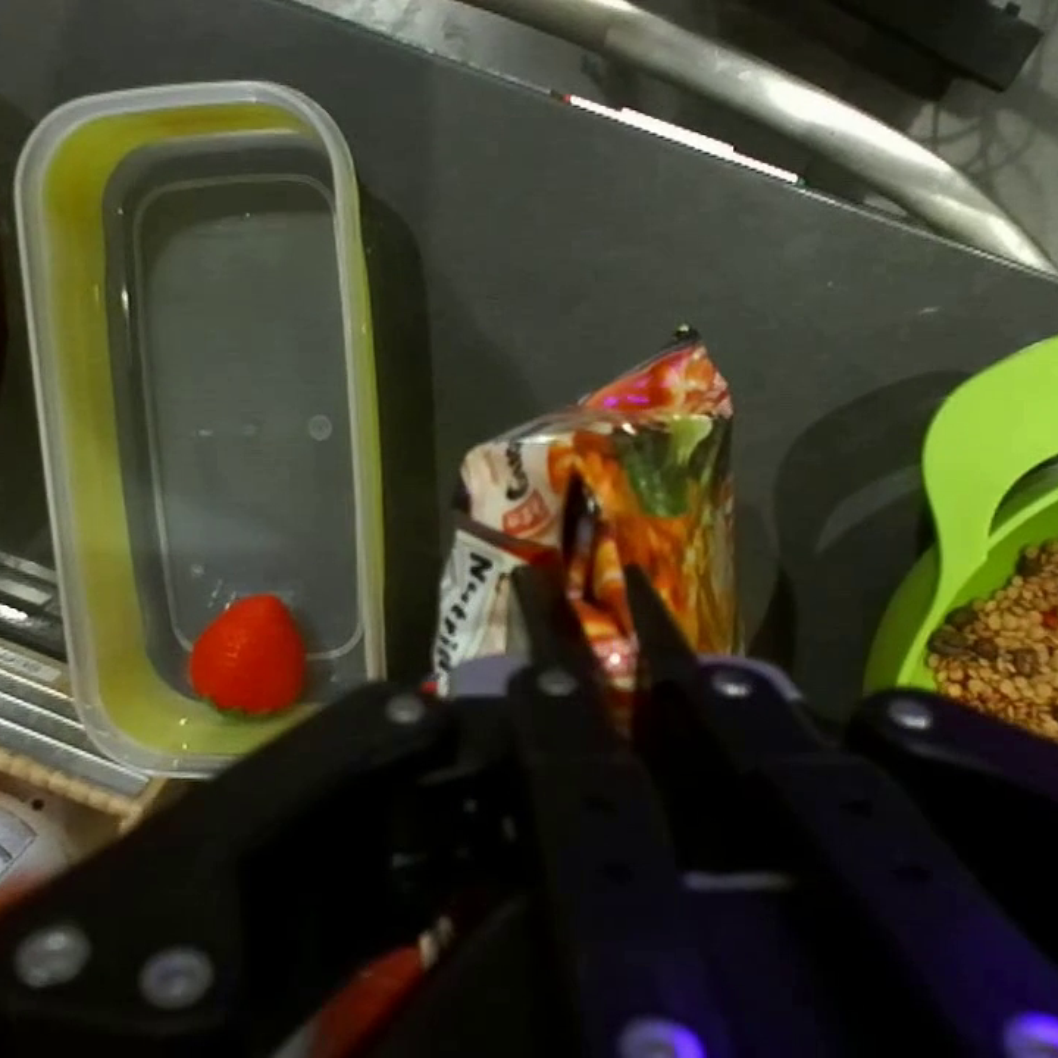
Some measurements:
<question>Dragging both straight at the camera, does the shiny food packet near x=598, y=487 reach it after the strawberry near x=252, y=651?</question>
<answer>no</answer>
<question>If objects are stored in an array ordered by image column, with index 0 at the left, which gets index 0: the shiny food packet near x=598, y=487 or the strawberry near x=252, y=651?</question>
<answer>the strawberry</answer>
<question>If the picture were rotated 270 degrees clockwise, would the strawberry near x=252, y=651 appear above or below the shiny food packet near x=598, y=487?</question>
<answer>below</answer>
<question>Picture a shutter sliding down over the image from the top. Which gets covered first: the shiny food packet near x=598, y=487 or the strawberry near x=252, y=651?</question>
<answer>the shiny food packet</answer>
